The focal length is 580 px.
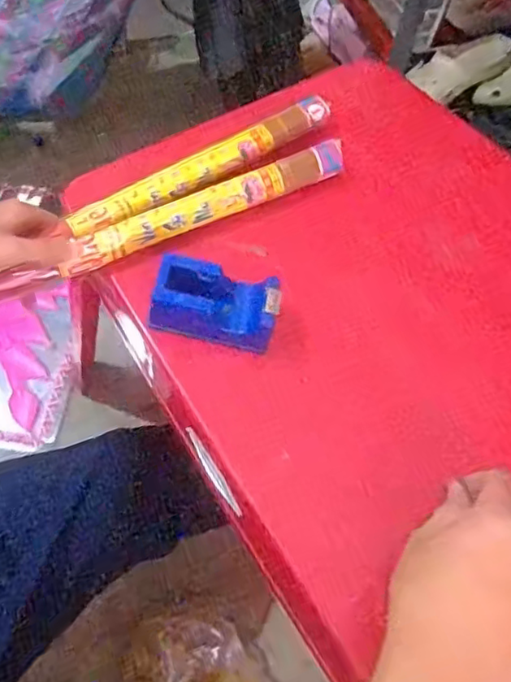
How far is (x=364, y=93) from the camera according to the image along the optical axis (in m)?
0.65

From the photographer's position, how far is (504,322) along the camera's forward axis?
2.026 feet

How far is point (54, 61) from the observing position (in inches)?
31.45

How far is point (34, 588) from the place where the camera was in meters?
0.60

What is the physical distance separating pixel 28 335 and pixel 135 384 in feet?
0.78

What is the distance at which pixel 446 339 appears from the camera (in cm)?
62.8

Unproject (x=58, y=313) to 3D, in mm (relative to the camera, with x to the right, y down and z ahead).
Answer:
(-372, -55, 1062)

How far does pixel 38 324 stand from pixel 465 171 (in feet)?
2.49

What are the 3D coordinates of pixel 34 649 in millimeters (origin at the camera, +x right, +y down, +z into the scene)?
(-211, 281, 580)

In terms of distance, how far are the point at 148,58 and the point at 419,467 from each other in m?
0.81

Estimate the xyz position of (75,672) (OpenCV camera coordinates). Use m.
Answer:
(-0.230, 0.398, 0.782)

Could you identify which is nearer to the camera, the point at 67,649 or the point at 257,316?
the point at 257,316

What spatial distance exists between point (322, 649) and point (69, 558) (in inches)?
11.63

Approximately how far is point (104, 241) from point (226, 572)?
519 millimetres

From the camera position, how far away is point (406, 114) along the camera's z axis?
661mm

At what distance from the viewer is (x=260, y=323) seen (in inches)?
19.03

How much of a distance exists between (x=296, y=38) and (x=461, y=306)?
76.8 cm

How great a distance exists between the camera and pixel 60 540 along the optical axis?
0.63m

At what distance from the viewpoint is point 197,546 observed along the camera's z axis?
851mm

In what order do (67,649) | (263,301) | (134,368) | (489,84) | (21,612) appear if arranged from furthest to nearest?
(489,84) → (134,368) → (67,649) → (21,612) → (263,301)

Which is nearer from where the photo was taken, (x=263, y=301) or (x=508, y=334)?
(x=263, y=301)

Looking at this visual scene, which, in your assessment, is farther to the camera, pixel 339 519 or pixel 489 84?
pixel 489 84

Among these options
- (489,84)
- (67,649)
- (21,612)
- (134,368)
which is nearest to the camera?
(21,612)
